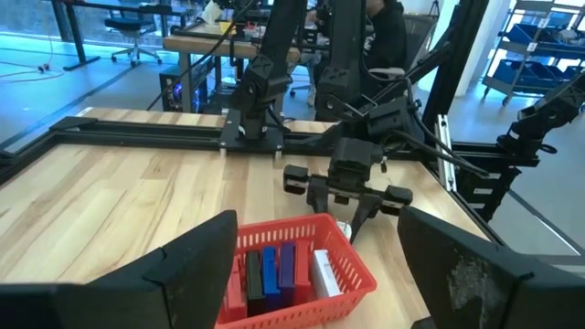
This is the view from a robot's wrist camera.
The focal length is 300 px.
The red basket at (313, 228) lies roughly twenty-five centimetres from the fingertips.
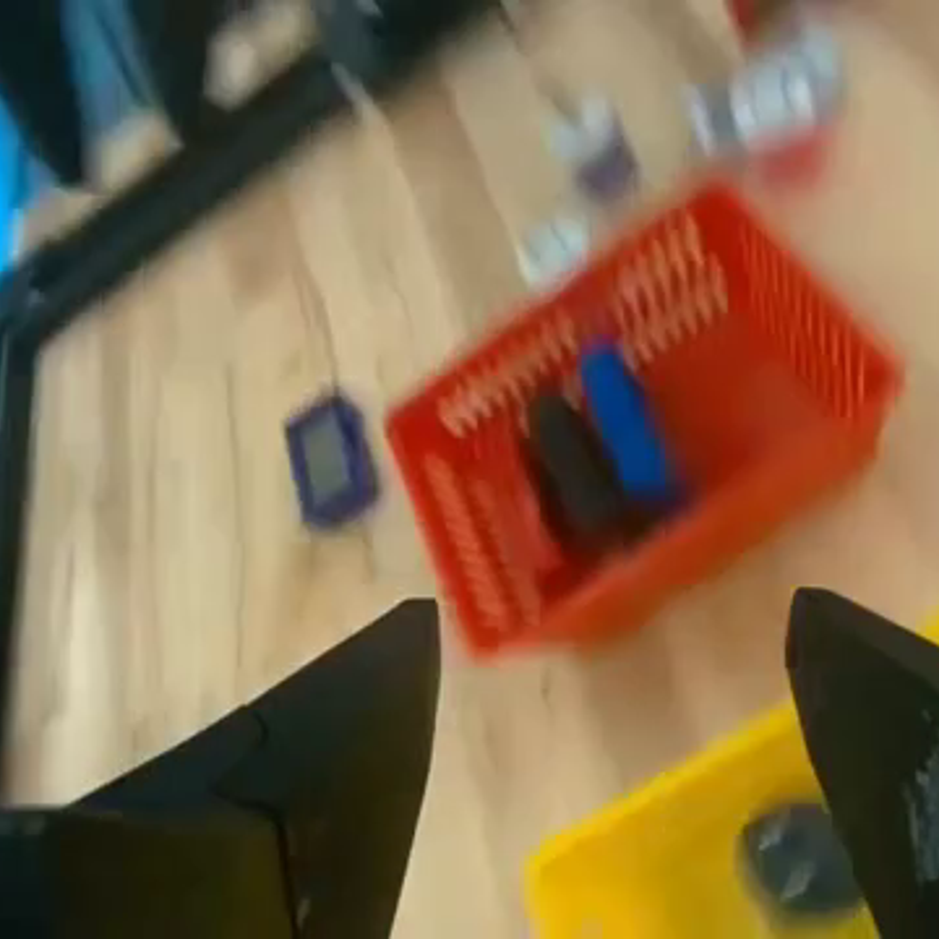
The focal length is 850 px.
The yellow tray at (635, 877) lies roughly eighteen centimetres from the fingertips.
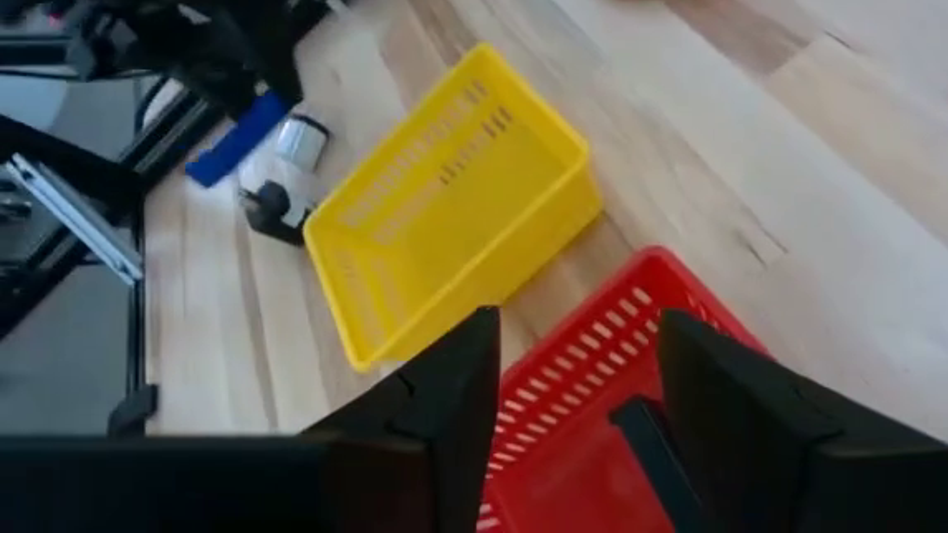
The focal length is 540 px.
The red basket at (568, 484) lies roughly sixteen centimetres from the fingertips.
